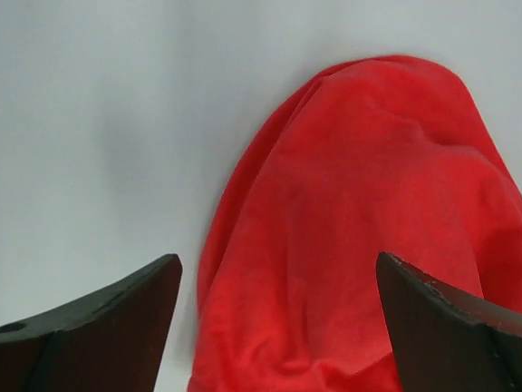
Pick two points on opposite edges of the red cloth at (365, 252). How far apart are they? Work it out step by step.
True size ≈ 26.3 cm
Edge pixels: (188, 388), (496, 152)
Size in pixels = √((496 − 188)² + (388 − 152)²) = 388 px
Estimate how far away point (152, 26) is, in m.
0.209
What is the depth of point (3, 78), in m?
0.199
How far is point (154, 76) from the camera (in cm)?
21.2
